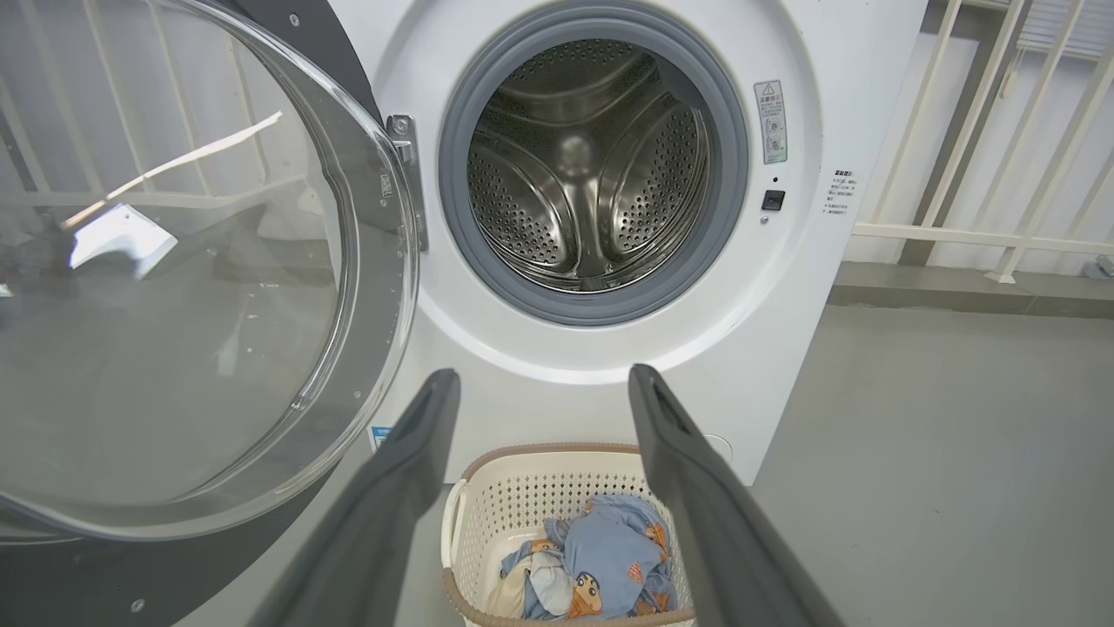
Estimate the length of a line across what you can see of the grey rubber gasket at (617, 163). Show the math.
Physical size ≈ 31.6 cm
Edges: (439, 163), (747, 163)
Size in the image = 747 − 439 = 308 px
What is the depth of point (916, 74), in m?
1.119
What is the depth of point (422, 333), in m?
0.506
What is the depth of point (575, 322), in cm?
53.1
